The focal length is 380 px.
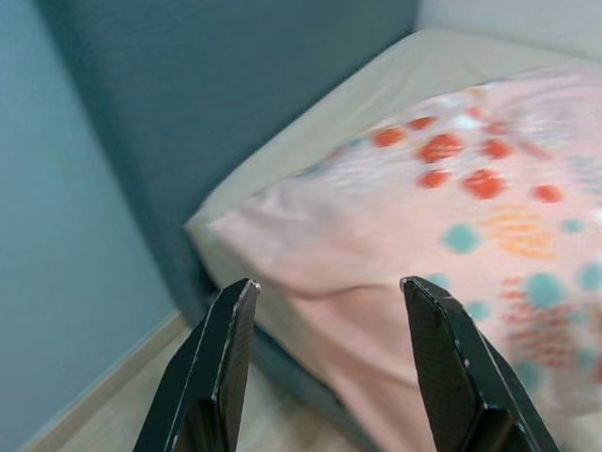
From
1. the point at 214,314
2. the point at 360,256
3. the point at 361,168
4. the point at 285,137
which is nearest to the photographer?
the point at 214,314

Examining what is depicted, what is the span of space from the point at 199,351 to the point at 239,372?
0.013m

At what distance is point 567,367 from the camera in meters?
0.293

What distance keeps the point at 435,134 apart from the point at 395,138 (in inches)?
1.66

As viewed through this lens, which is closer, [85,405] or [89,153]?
[89,153]

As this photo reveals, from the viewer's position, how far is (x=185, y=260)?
65.0cm

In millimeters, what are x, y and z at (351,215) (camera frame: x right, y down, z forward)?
(42, -10, 363)

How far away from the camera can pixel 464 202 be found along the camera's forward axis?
1.127 ft

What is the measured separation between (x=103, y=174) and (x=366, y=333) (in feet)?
1.434

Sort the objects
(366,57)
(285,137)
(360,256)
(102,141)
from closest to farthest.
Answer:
(360,256)
(102,141)
(285,137)
(366,57)

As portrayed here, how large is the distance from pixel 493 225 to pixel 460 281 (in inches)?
2.41

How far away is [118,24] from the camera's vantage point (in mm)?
383

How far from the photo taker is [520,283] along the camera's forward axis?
0.302m

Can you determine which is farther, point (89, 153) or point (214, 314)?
point (89, 153)

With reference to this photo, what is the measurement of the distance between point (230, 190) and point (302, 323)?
0.258m

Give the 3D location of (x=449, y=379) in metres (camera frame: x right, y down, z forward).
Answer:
(0.029, 0.032, 0.078)

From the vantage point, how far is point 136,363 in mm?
810

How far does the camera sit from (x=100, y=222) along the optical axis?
0.580 m

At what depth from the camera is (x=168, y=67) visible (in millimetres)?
452

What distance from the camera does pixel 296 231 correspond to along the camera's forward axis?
0.383 metres

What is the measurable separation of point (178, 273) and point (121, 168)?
21.9 cm

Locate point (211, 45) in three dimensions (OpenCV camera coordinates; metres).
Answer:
(-0.124, -0.230, 0.487)

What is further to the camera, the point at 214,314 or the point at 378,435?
the point at 378,435
